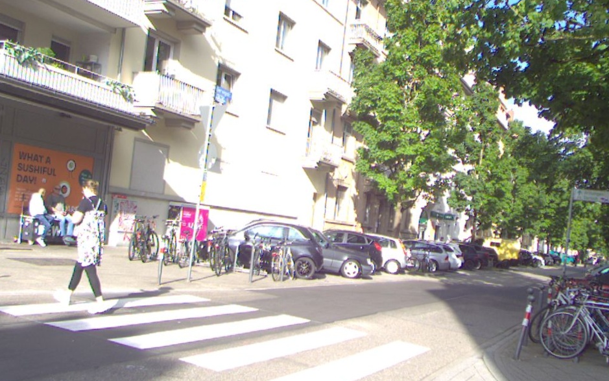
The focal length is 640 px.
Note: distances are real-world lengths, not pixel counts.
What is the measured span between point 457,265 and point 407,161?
284 inches

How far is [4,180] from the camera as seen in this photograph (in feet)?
52.7

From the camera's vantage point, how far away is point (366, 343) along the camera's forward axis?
8699mm

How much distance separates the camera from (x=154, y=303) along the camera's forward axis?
9.84 meters

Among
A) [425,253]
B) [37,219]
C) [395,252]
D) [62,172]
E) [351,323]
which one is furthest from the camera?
[425,253]

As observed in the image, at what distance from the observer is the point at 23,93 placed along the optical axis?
14427 millimetres

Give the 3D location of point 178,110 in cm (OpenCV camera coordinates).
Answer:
(-405, -245, 2084)

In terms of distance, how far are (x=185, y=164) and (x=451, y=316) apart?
1245cm

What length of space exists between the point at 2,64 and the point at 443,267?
71.4 feet

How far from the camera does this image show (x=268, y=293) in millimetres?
13314

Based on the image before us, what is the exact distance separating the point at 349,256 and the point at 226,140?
735 centimetres

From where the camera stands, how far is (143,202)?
68.6 ft

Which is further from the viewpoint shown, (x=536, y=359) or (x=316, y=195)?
(x=316, y=195)

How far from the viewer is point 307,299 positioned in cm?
1284

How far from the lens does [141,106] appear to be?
785 inches

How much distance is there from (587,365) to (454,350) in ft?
6.15

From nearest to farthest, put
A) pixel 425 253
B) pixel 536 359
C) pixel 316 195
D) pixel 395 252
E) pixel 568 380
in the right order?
pixel 568 380 < pixel 536 359 < pixel 395 252 < pixel 425 253 < pixel 316 195

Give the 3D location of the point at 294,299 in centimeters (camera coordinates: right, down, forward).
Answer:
(-19, 206, 1245)

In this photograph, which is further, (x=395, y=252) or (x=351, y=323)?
(x=395, y=252)

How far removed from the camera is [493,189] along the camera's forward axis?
140 feet

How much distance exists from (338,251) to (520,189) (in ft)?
136

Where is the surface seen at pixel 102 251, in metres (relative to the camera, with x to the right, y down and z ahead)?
(-2.67, 0.78, 8.46)

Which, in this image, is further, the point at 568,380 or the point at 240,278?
the point at 240,278
